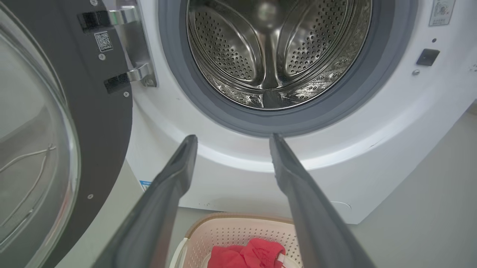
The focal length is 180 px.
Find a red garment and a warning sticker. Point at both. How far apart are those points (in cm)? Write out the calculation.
Red garment: at (254, 256), depth: about 39.2 cm
Warning sticker: at (103, 41), depth: about 21.1 cm
Gap in the image plane: about 42.3 cm
Depth gap = 39.2 - 21.1 = 18.1 cm
Straight-line distance = sqrt(gap in the image plane^2 + depth gap^2) = sqrt(42.3^2 + 18.1^2) = 46.0 cm
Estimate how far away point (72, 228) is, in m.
0.241
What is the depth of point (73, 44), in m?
0.185
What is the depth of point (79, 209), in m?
0.244
